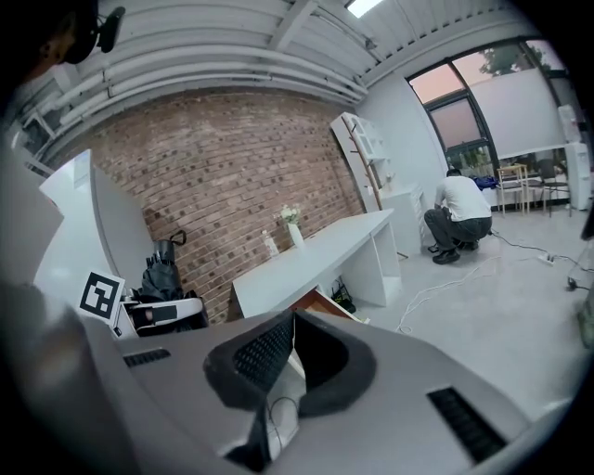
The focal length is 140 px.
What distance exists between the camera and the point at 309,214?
4.304ft

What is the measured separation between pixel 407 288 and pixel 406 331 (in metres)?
0.450

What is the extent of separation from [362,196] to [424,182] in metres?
1.272

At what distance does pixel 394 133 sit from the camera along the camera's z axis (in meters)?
1.741

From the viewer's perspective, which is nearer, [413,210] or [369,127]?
[413,210]

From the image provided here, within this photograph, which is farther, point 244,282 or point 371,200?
point 371,200

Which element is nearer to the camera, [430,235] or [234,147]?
[234,147]

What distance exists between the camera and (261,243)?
3.435 feet

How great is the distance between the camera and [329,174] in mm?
1499

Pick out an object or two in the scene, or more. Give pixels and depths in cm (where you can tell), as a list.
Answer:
- person [458,218]
- drawer [319,301]: 68.0 cm
- umbrella [163,263]

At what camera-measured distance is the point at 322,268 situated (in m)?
0.597

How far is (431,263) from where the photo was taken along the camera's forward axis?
1137mm

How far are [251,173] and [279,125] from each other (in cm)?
66.2

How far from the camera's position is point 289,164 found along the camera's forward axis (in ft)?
3.978

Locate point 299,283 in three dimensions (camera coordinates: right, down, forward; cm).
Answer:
(-1.2, 17.8, 54.9)

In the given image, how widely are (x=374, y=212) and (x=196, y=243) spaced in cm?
139.7

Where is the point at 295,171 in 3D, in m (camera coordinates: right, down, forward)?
(-0.064, -0.655, 1.248)

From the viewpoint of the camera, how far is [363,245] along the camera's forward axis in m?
0.958
